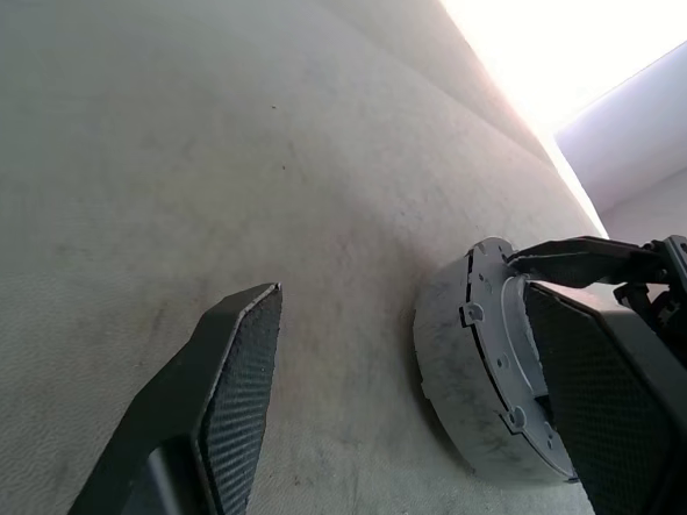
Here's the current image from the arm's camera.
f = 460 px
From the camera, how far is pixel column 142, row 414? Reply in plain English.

64 mm from the camera.

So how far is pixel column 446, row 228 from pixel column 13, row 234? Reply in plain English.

Roughly 188 mm in a straight line.

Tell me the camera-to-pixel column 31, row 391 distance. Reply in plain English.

Maybe 82 mm.

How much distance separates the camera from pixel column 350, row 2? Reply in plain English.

Roughly 309 mm.

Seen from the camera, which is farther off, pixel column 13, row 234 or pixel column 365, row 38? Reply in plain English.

Pixel column 365, row 38 lies farther out.

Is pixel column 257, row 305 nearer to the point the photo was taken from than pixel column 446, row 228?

Yep.

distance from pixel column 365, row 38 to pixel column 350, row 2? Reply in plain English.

Close to 34 mm.

